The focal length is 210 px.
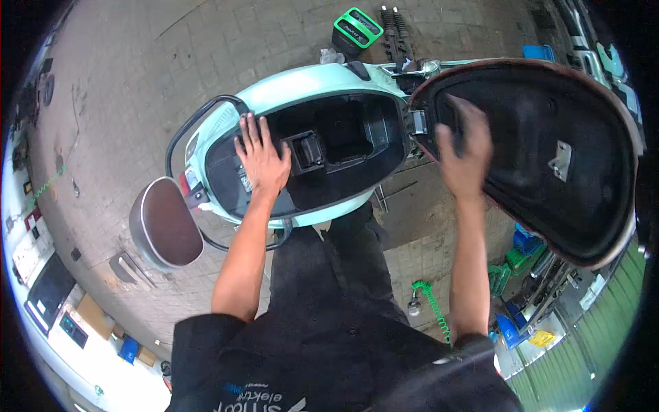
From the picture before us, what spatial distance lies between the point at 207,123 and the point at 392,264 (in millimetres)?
1656

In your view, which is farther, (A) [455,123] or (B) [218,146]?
(B) [218,146]

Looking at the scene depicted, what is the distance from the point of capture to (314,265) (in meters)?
0.532

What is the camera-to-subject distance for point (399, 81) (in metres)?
0.694

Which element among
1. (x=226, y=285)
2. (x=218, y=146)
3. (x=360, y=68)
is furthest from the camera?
(x=360, y=68)

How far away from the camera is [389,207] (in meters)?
1.385

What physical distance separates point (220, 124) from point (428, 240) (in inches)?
63.96

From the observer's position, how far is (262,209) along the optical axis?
420 millimetres

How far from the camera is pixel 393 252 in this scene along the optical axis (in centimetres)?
162.0

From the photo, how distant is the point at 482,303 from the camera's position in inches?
10.50

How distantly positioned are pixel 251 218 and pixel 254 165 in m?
0.126

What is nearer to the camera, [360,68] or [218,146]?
[218,146]

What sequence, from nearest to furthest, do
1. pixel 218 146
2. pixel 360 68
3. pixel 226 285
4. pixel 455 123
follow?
pixel 455 123 < pixel 226 285 < pixel 218 146 < pixel 360 68

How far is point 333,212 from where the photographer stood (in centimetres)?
63.1

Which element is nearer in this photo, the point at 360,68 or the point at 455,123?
the point at 455,123

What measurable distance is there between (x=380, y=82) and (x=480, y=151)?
61.0cm

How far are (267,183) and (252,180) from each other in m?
0.047

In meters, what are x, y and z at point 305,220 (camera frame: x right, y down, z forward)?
(-0.066, 0.047, 0.622)

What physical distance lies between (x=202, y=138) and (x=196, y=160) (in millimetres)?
67

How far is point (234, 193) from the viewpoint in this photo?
502mm

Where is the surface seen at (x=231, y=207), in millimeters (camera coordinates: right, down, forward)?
(-258, 10, 525)

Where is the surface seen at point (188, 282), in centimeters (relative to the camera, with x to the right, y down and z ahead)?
(-142.1, 79.5, 171.4)

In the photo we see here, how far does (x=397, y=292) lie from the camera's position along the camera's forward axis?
188.7 centimetres
